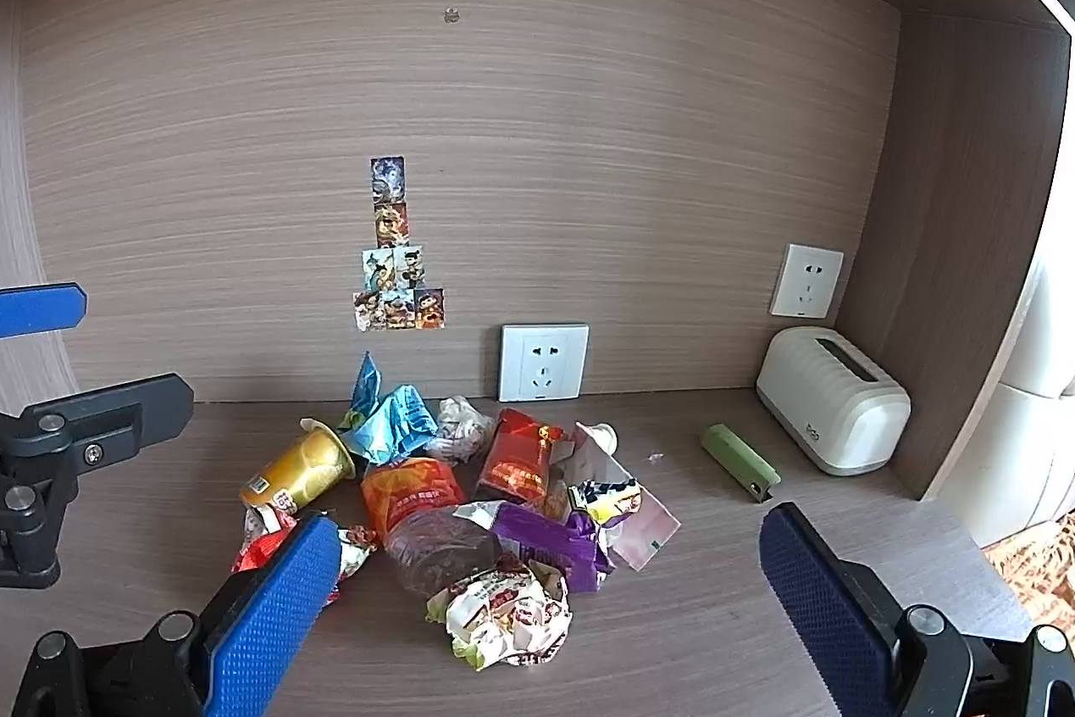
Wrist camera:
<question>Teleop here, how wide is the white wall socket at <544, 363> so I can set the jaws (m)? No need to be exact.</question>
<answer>about 0.09 m</answer>
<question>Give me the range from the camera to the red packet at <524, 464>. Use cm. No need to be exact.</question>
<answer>about 40 cm</answer>
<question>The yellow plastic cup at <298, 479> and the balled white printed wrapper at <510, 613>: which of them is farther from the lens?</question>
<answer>the yellow plastic cup</answer>
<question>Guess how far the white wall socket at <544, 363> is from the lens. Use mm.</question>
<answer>about 519 mm</answer>
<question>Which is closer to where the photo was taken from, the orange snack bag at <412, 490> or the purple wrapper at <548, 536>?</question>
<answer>the purple wrapper</answer>
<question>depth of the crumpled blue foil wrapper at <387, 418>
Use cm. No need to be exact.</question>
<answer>about 40 cm</answer>
